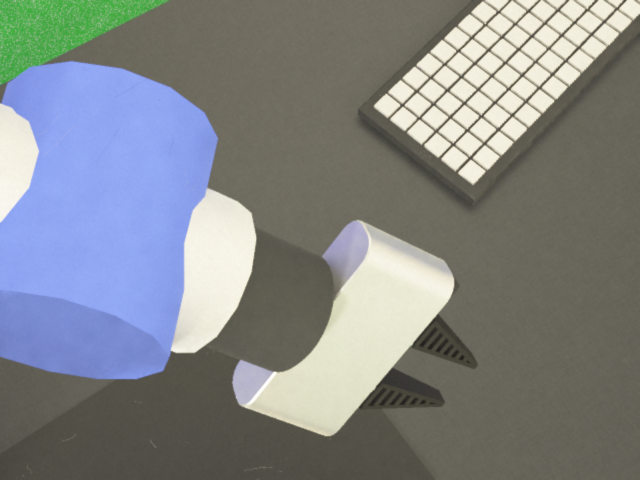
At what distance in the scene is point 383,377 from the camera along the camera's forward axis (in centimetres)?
69.8

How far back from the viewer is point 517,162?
109.6 centimetres

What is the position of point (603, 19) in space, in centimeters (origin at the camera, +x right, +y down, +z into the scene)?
(25.5, -19.8, 114.1)

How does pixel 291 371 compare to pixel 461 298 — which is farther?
pixel 461 298

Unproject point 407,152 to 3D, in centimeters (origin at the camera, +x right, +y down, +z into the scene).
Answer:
(7.5, -7.5, 109.2)

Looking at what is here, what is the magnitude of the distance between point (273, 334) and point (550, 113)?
552 millimetres

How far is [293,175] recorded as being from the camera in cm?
108.4

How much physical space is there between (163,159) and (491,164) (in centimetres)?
55.1

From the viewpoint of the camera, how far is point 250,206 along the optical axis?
107.1 centimetres

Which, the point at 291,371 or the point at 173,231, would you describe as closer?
the point at 173,231

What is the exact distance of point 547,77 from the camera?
3.657 ft

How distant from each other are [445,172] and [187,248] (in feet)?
1.72

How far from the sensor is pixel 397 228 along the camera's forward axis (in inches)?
41.97

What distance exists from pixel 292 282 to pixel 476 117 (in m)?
0.51

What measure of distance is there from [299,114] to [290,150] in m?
0.04

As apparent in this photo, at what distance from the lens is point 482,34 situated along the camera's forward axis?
113.0 centimetres

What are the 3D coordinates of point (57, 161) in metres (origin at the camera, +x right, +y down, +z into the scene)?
(-0.114, -0.034, 0.550)

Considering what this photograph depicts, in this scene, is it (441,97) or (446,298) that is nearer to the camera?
(446,298)

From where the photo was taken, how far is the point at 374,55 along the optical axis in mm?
1138

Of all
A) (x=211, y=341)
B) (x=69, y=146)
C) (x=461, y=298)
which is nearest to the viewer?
(x=69, y=146)

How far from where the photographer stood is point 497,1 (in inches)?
45.10

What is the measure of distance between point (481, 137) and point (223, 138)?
0.22m

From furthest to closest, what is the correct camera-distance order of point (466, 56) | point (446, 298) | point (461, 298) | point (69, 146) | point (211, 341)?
point (466, 56), point (461, 298), point (446, 298), point (211, 341), point (69, 146)
